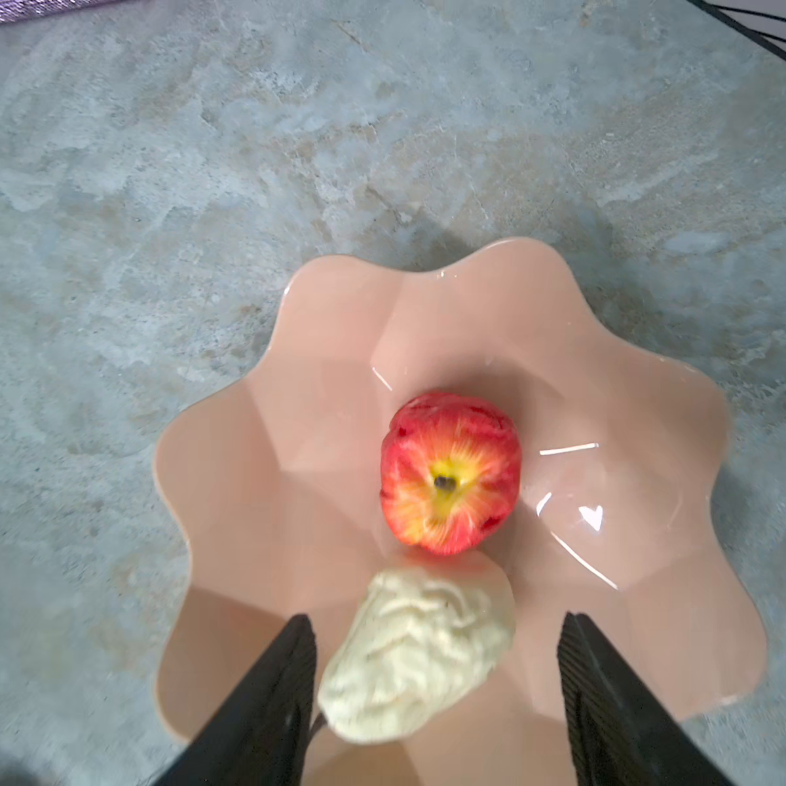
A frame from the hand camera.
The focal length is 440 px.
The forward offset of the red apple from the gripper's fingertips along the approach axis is 0.084 m.
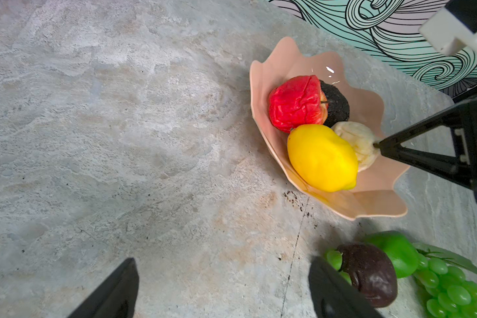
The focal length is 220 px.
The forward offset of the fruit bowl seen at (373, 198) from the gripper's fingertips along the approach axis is 0.152 m.
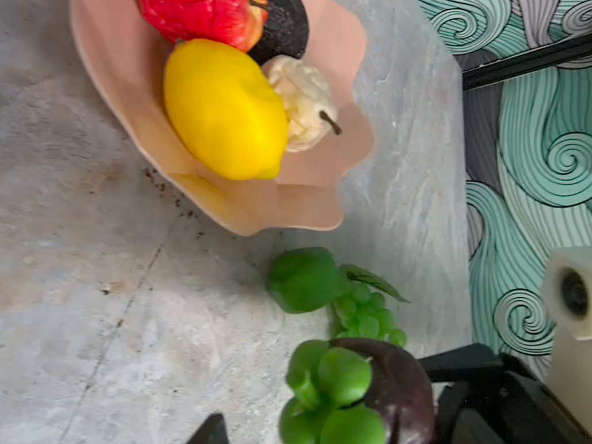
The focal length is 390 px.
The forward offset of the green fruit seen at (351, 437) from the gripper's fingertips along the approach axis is 0.024 m.
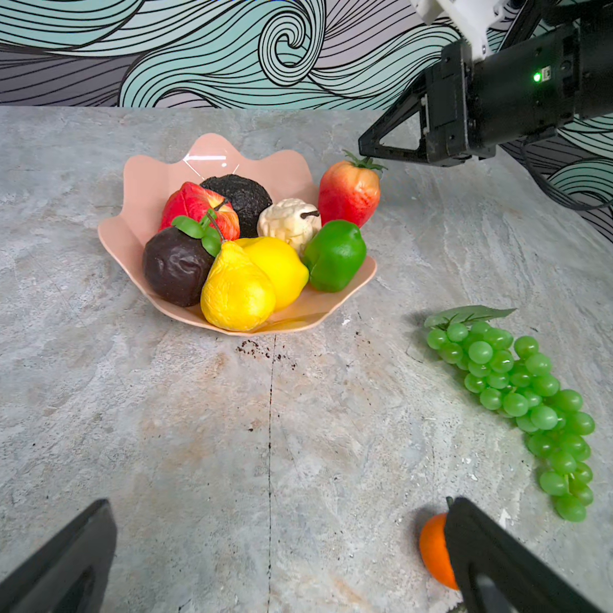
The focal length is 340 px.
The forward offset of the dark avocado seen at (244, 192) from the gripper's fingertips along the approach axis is 0.299 m.
